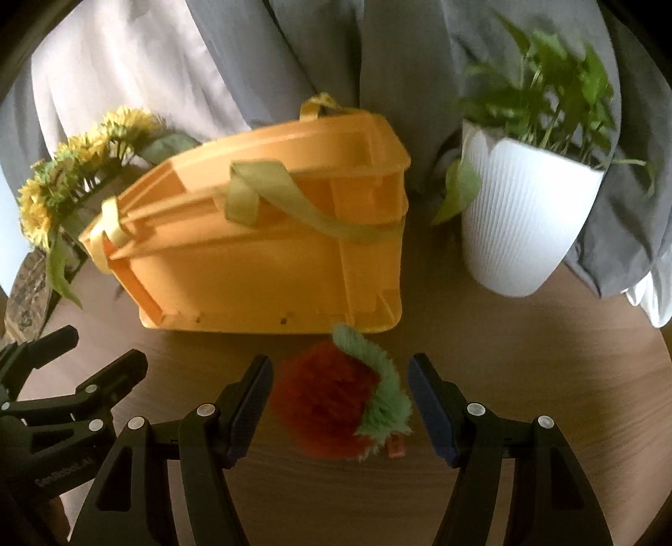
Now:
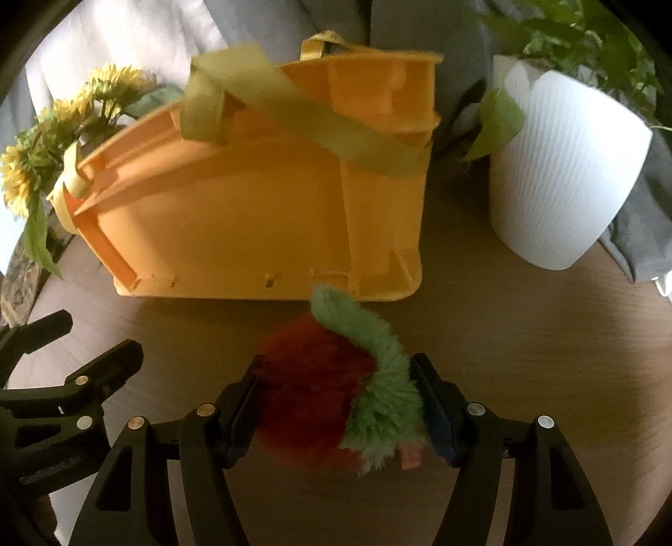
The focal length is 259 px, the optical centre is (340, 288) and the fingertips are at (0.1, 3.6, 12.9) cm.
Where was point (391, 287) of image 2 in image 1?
[378, 322]
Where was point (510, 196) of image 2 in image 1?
[475, 241]
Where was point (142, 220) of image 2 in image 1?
[173, 268]
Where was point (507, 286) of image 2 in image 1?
[476, 314]
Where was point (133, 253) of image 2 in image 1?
[161, 292]
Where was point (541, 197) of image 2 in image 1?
[501, 241]
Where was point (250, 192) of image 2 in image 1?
[271, 256]
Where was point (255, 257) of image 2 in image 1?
[271, 301]
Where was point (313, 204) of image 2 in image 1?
[319, 265]
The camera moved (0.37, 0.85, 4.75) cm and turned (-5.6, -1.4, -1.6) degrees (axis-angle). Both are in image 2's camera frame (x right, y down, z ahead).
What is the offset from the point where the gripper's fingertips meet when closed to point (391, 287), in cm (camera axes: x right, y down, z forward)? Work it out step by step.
Match in image 1: (378, 322)
Lens distortion: small
Without the rotation = (378, 322) rotated by (5.6, 1.4, 1.6) degrees = (384, 298)
Shift in y = 298 − 287 = 11 px
Pixels from centre = 298 − 288 = 10 px
Depth = (focal length × move down − pixels from centre × move ahead) / shift = (259 × 0.85 − 10 × 4.75) / 11 = (220.15 − 47.5) / 11 = 172.65 / 11 = 15.7 cm
Right of the camera = (x − centre x) × depth / focal length = (391 − 340) × 15.7 / 259 = 3.1 cm
Down from the camera = (y − centre y) × depth / focal length = (287 − 288) × 15.7 / 259 = -0.1 cm
From the fingertips = (right, down, depth) − fingertips = (3.1, -0.1, 15.7) − (0.1, 3.6, 12.9) = (3.0, -3.7, 2.8) cm
Between the fingers? no
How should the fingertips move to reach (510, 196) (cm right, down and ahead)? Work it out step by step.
Match in image 1: (475, 241)
Lens distortion: too large to triangulate
Depth by eye ≈ 15.7 cm
Right of the camera ≈ 13.0 cm
Down from the camera ≈ -7.0 cm
From the fingertips = (right, down, depth) − fingertips = (13.0, -7.0, 15.7) − (0.1, 3.6, 12.9) = (12.9, -10.6, 2.8) cm
Between the fingers? no
